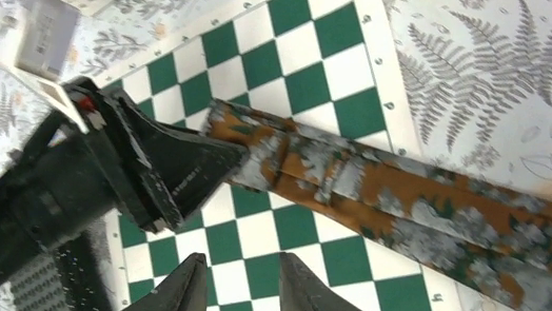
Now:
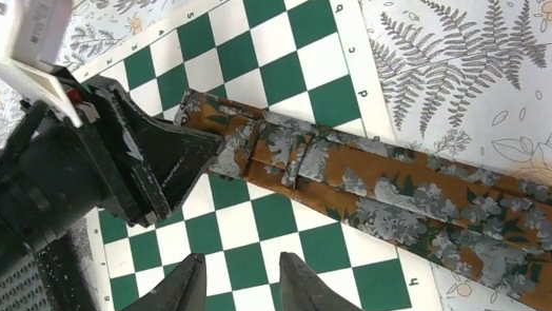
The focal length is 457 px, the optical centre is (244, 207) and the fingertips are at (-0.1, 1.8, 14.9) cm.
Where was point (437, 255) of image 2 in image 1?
[475, 281]
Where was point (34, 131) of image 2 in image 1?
[52, 135]
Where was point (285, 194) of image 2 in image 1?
[312, 208]
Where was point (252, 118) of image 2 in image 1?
[280, 130]
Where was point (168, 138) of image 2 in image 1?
[182, 147]
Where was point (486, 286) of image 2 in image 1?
out of view
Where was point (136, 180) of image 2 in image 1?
[144, 187]
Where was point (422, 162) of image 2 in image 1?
[463, 185]
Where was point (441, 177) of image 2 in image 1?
[482, 201]
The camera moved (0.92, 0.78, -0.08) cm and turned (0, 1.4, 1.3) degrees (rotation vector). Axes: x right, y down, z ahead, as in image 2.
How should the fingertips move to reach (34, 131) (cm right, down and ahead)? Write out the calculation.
Match in image 1: (52, 135)
Lens distortion: too large to triangulate
Depth by eye: about 26.6 cm
Right of the camera = (x - centre x) * depth / focal length = (34 - 244) * 26.6 / 457 = -12.2 cm
Down from the camera = (y - centre y) * depth / focal length = (131 - 207) * 26.6 / 457 = -4.4 cm
Offset = (right, down, depth) - fingertips = (-12.2, -4.4, 26.6) - (-0.1, 1.8, 14.9) = (-12.1, -6.2, 11.7) cm
Would the fingertips close on that exact spot? no
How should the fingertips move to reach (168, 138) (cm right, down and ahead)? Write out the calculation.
Match in image 1: (182, 147)
Lens distortion: too large to triangulate
Depth by eye: about 30.7 cm
Right of the camera = (x - centre x) * depth / focal length = (168 - 244) * 30.7 / 457 = -5.1 cm
Down from the camera = (y - centre y) * depth / focal length = (138 - 207) * 30.7 / 457 = -4.6 cm
Offset = (right, down, depth) - fingertips = (-5.1, -4.6, 30.7) - (-0.1, 1.8, 14.9) = (-5.0, -6.4, 15.8) cm
Would the fingertips close on that exact spot? no
